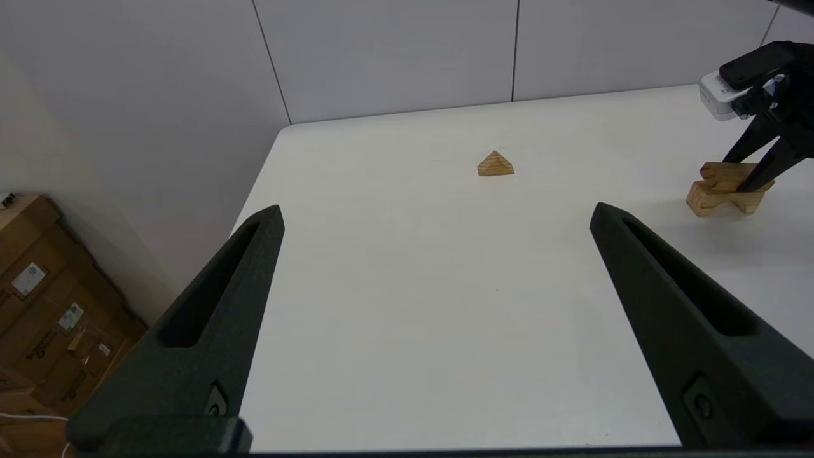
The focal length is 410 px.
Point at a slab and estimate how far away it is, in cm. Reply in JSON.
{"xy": [731, 173], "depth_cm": 42.4}
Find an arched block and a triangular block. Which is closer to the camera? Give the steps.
Arched block: pixel (715, 200), depth: about 43.8 cm
Triangular block: pixel (495, 165), depth: about 55.4 cm
Compare the depths: 43.8 < 55.4
Closer: arched block
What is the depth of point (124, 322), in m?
1.124
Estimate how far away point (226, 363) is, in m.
0.079
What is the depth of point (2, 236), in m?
0.799
